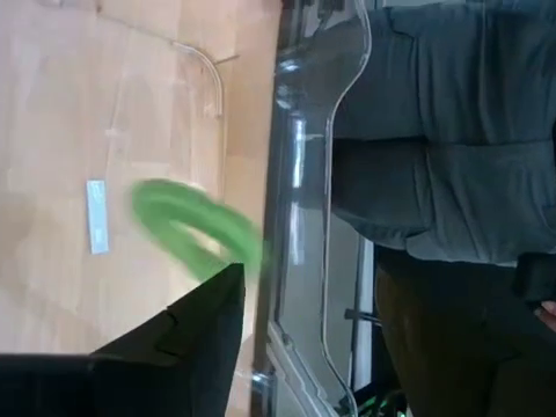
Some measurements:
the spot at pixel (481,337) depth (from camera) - 64 millimeters
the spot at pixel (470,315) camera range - 72 millimeters
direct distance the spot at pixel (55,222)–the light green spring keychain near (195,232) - 89 millimeters
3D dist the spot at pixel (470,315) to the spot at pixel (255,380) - 261 millimeters
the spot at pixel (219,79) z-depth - 263 millimeters
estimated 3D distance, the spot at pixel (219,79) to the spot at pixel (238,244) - 120 millimeters
